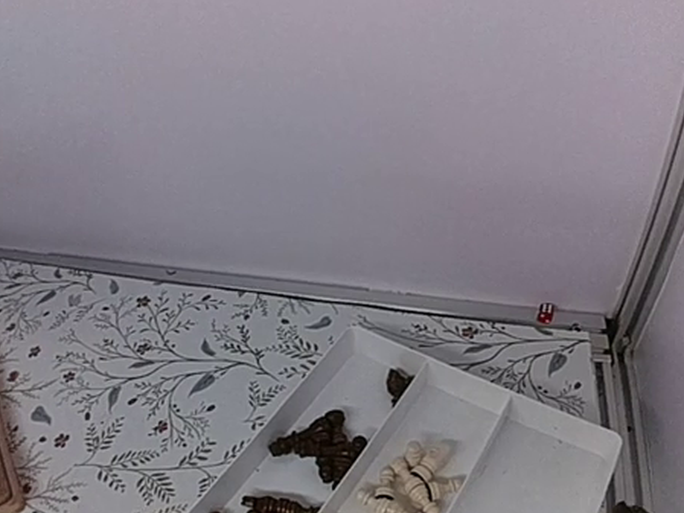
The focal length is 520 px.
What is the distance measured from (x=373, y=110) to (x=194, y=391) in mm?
309

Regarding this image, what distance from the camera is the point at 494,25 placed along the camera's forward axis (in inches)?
14.82

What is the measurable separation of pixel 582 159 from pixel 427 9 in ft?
0.624

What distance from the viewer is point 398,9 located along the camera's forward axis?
38.9 cm

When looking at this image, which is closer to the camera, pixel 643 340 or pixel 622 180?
pixel 622 180

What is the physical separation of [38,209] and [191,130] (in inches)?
12.06

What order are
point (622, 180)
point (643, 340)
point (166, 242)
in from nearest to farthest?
point (622, 180)
point (643, 340)
point (166, 242)

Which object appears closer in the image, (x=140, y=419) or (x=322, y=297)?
(x=140, y=419)

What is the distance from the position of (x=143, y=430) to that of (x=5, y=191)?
44.0 cm

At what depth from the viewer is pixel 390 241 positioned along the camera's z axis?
1.772ft

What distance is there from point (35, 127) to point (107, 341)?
0.914 feet

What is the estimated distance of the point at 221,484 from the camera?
38.3 centimetres

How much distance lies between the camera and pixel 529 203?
1.542 ft

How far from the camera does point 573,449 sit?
389 millimetres

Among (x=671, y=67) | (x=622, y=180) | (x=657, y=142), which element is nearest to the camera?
(x=671, y=67)

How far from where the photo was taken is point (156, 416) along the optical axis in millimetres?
451

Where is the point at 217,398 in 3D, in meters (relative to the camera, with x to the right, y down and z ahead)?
(-0.118, 0.131, 0.465)

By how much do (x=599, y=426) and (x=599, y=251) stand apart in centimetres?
18.9

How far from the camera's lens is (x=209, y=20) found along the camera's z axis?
16.92 inches

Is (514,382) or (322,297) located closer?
(514,382)

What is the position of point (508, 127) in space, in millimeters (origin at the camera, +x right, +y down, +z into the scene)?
(143, -114, 429)

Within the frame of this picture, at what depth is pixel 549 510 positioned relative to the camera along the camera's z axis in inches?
13.75

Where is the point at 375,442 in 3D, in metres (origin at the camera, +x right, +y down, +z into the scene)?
(0.026, 0.151, 0.403)
